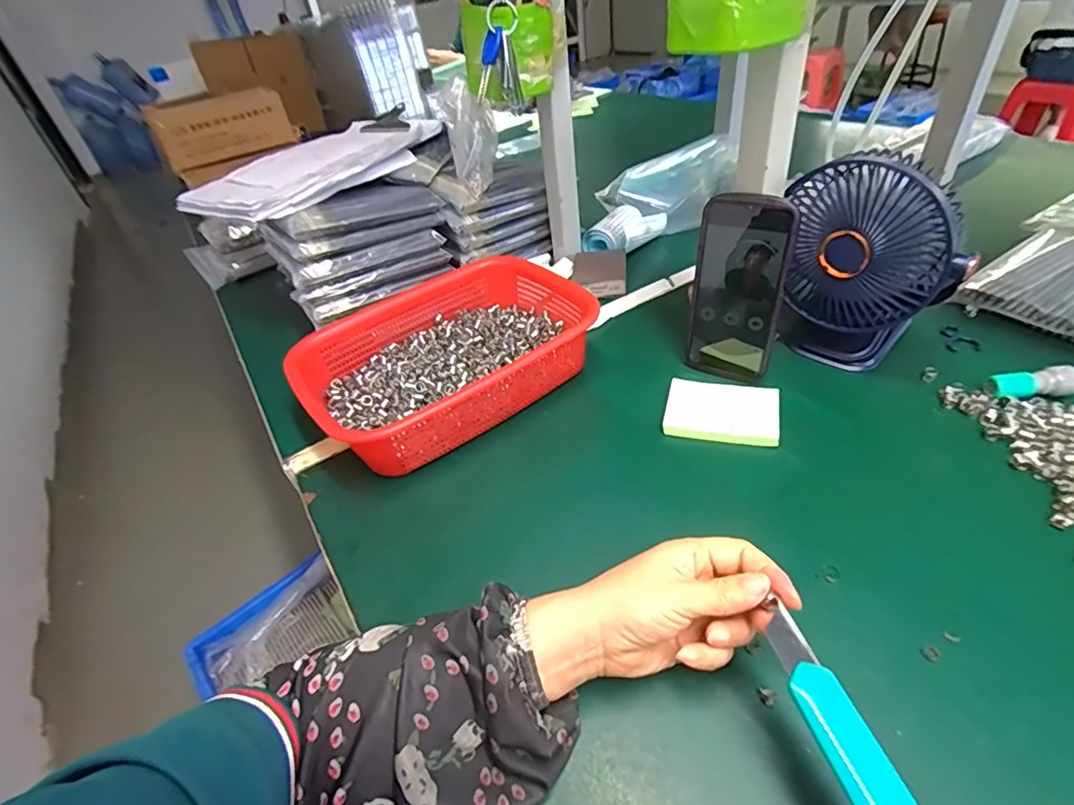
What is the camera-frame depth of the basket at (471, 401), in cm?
54.6
